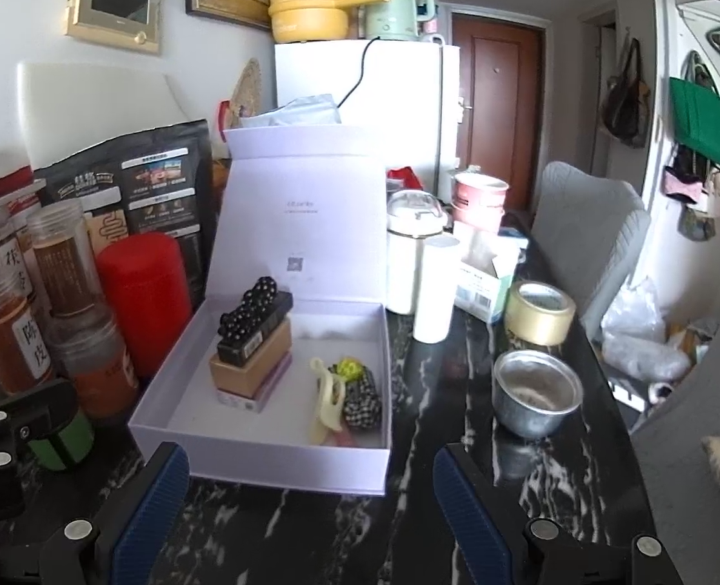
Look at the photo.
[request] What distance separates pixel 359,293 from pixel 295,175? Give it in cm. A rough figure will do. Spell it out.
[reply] twenty centimetres
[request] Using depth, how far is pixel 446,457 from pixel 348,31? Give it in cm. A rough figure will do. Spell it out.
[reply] one hundred eighteen centimetres
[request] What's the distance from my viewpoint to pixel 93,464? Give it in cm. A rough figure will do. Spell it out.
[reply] thirty centimetres
